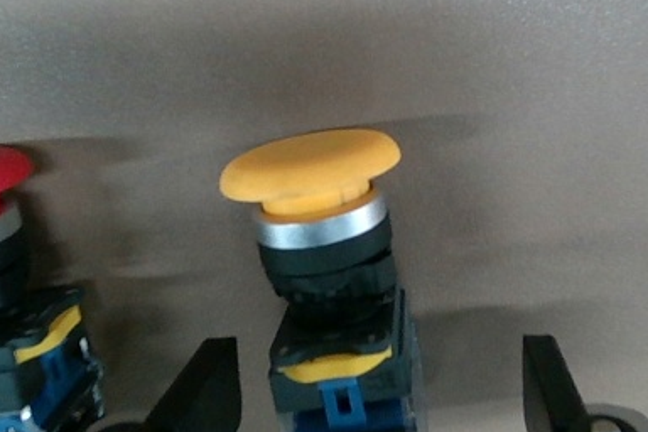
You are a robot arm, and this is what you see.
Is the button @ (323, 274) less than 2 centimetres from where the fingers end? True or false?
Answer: false
